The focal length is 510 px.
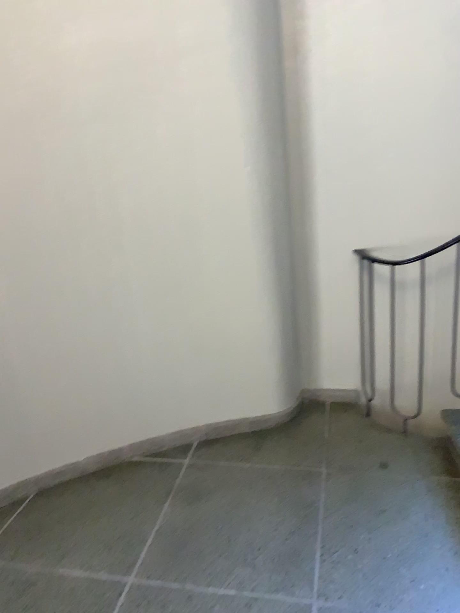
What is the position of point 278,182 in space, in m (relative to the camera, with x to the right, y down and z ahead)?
(0.24, -0.58, 2.53)

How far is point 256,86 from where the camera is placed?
2346 mm

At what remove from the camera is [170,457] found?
8.62 feet

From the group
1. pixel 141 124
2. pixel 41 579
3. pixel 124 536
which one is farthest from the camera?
pixel 141 124

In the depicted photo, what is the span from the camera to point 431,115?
2467 millimetres

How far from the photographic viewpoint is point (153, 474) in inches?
98.4

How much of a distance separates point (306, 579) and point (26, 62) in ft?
7.39

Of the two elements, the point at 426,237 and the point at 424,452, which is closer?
the point at 424,452

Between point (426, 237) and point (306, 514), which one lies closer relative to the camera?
point (306, 514)

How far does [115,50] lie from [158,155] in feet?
1.50

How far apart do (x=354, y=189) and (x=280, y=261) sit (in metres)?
0.53

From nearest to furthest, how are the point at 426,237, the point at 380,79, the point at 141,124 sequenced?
the point at 141,124 < the point at 380,79 < the point at 426,237

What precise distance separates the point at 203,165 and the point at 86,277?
2.47ft

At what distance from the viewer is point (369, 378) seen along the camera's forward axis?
294 cm

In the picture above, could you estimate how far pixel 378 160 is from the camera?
2570 mm

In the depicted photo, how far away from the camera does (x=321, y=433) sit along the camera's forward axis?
2.73m

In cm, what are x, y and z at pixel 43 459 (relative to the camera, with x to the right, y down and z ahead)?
(-90, 78, 248)

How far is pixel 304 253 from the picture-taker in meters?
2.81

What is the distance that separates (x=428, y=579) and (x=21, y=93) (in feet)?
7.88

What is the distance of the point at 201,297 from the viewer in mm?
2551

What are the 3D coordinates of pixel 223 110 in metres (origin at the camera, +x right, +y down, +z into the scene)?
(-0.03, -0.86, 2.32)

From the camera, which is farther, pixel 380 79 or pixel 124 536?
pixel 380 79

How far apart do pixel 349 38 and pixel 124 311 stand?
5.56ft
